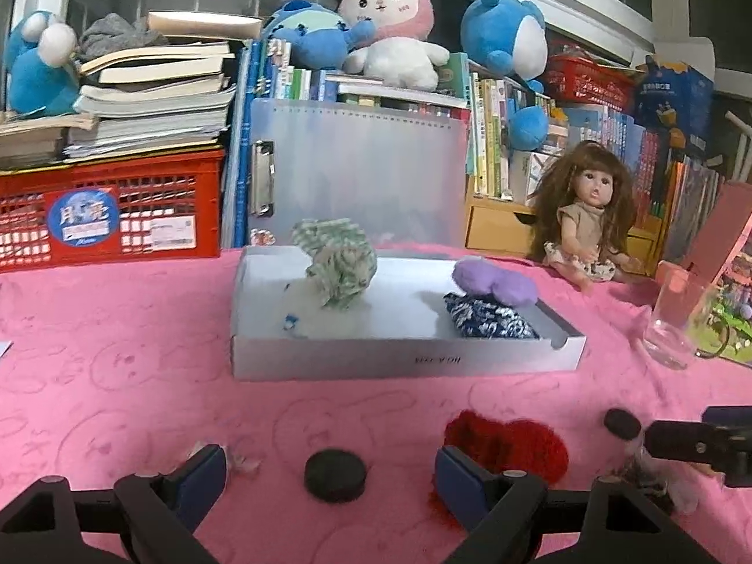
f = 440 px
Prompt: Teleop here, how wide is the black round disc at pixel (335, 475) so I can set the jaws?
Response: Approximately 3.3 cm

Prompt: Need to know the nearer one: the black round disc at pixel (335, 475) or the red crate.
Response: The black round disc

Prompt: How far is the white shallow box at pixel (405, 362) to the smaller dark disc at pixel (621, 421)?
Response: Approximately 18.2 cm

Prompt: Please compute the straight-line distance between the red crate at pixel (96, 219) and the pink cloth at pixel (102, 376).
Response: Approximately 31.5 cm

